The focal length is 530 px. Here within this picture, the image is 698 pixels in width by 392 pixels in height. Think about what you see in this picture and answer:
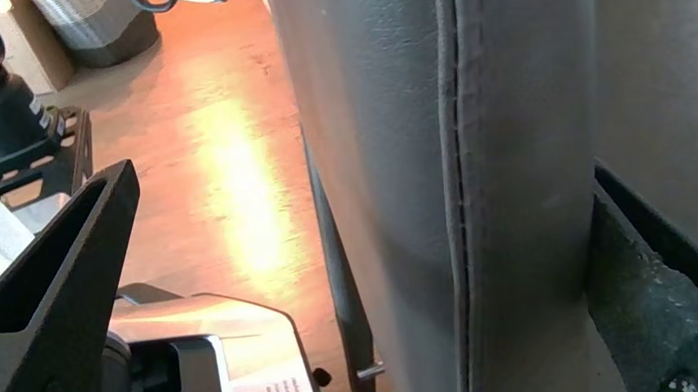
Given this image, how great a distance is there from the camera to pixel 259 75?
1.60m

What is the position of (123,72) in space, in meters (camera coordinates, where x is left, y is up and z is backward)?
(0.823, 0.449, -1.820)

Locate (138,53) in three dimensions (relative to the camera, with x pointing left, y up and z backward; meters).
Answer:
(0.810, 0.550, -1.928)

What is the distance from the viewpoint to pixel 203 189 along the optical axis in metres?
1.23

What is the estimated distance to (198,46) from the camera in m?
1.86

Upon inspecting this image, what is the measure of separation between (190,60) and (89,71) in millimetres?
449

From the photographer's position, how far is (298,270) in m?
1.00

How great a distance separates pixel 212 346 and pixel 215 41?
1.48 metres

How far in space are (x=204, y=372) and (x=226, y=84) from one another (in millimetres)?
1146

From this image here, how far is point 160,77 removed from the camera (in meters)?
1.72

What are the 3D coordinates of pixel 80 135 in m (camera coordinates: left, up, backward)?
(0.340, 0.077, -0.628)

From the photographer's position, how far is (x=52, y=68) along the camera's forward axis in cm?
178.1

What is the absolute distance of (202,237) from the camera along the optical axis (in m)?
1.11

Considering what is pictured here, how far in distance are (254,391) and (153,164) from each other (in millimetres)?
918

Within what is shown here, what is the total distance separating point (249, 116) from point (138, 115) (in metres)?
0.39

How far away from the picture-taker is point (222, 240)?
108.9 centimetres

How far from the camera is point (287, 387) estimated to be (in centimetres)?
58.1
